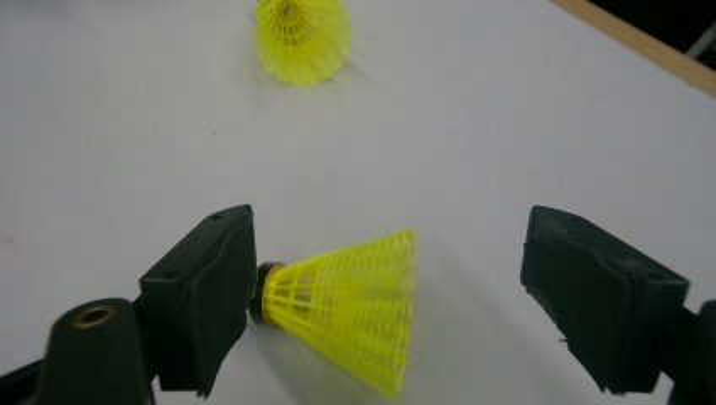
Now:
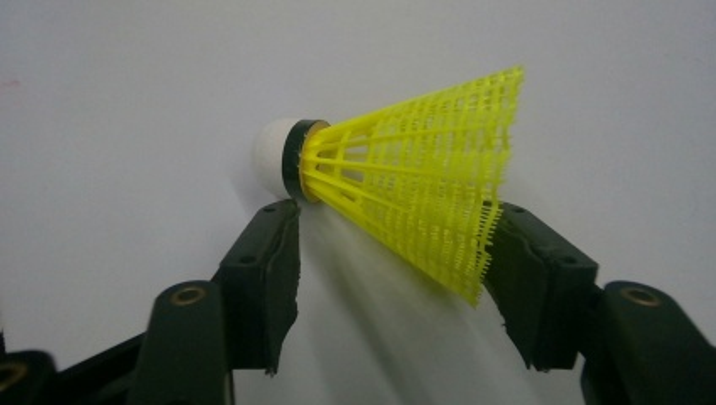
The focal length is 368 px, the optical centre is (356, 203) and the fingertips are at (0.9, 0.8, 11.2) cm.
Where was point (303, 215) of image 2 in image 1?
[262, 335]
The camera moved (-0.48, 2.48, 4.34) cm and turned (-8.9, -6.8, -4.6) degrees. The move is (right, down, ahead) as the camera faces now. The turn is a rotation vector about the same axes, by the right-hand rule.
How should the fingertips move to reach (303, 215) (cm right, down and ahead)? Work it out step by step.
Same point in image 1: (262, 335)
Lens distortion: small
With the camera's turn undone = (262, 335) rotated by (8.9, 6.8, 4.6) degrees = (303, 265)
Disparity in y = 265 - 215 = 50 px
Pixels from centre = 265 - 203 = 62 px
Depth = (focal length * move down - pixels from centre * move ahead) / disparity = (368 * 2.48 - 62 * 4.34) / 50 = (912.64 - 269.08) / 50 = 643.56 / 50 = 12.9 cm
Right of the camera = (x - centre x) * depth / focal length = (303 - 356) * 12.9 / 368 = -1.9 cm
Down from the camera = (y - centre y) * depth / focal length = (215 - 203) * 12.9 / 368 = 0.4 cm
From the fingertips = (right, down, depth) - fingertips = (-1.9, 0.4, 12.9) - (0.9, 0.8, 11.2) = (-2.8, -0.4, 1.7) cm
Between the fingers? no
